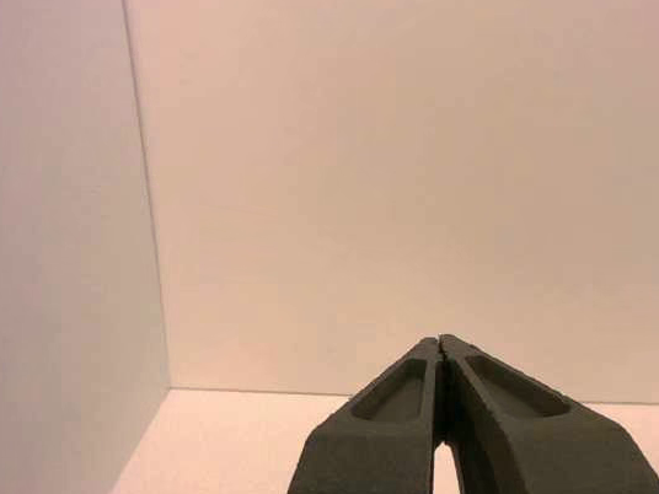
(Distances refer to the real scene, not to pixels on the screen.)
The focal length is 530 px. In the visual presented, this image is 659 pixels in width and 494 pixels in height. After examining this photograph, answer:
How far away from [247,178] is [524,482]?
554 mm

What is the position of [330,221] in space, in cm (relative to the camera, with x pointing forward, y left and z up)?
(60.8, -0.3, 2.8)

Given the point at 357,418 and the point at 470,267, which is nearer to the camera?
the point at 357,418

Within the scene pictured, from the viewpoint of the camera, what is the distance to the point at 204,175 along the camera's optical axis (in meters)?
0.604

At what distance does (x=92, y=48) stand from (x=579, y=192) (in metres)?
0.499

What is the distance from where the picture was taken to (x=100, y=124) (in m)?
0.526

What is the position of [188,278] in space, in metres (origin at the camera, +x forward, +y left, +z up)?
(0.653, 0.162, -0.038)

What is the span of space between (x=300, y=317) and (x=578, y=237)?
34.2 centimetres

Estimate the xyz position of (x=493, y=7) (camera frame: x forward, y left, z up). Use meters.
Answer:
(0.508, -0.160, 0.233)

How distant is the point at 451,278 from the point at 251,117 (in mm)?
285

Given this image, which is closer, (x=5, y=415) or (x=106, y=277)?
(x=5, y=415)

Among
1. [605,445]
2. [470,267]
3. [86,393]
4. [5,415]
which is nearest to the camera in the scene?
[605,445]

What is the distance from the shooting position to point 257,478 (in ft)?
1.894

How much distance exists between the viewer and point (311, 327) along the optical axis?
66.0cm

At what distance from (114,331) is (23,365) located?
0.133 meters

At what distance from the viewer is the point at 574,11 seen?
499mm

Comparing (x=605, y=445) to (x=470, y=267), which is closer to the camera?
(x=605, y=445)

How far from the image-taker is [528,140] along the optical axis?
1.799 ft

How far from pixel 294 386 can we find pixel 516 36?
48.8cm

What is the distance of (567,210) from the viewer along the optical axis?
571 millimetres

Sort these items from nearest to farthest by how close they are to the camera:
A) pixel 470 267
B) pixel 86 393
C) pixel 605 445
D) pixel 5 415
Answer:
pixel 605 445 → pixel 5 415 → pixel 86 393 → pixel 470 267

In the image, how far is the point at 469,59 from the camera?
1.731 feet

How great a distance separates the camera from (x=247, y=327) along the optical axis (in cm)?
66.9
